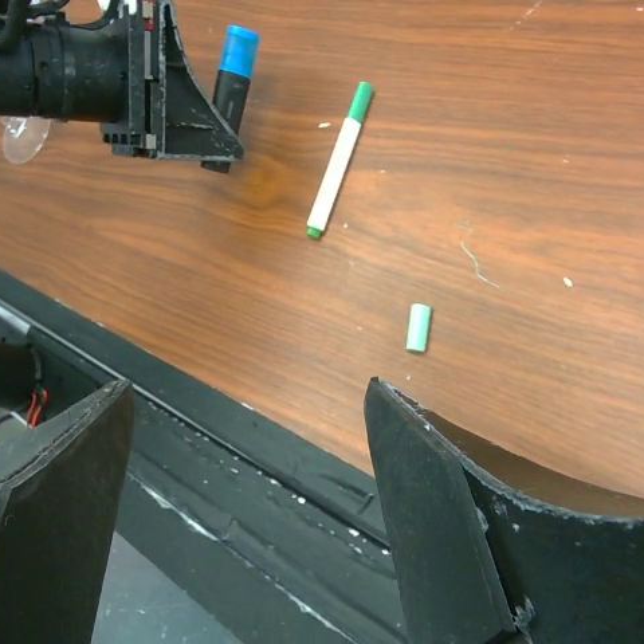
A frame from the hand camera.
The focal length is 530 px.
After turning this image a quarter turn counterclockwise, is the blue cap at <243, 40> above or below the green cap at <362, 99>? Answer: below
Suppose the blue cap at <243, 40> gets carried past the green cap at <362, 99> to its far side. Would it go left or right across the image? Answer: right
